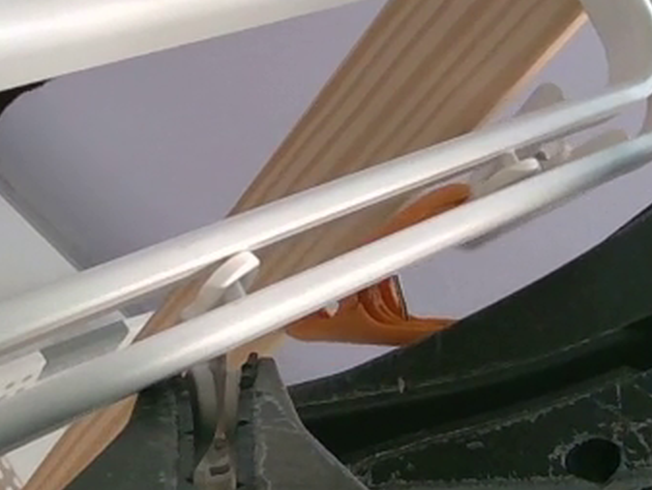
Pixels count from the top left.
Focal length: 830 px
farther from camera: pixel (337, 155) than pixel (337, 444)? Yes or no? Answer: Yes
What's the 3D distance pixel (221, 318) to pixel (623, 37)? In mm, please. Answer: 118
For this image, determine the depth of pixel (387, 138). In mm, please. Answer: 269
what is distance of pixel (221, 318) to the camera
In mm, please. Answer: 124
What's the distance to pixel (86, 49) from the camera position? In mm, please. Answer: 127
What's the as-the-crow-flies distance from pixel (387, 138) to pixel (560, 471)? In mm, please. Answer: 143
Which has more distance from the camera: pixel (560, 471) or pixel (623, 37)? Answer: pixel (623, 37)
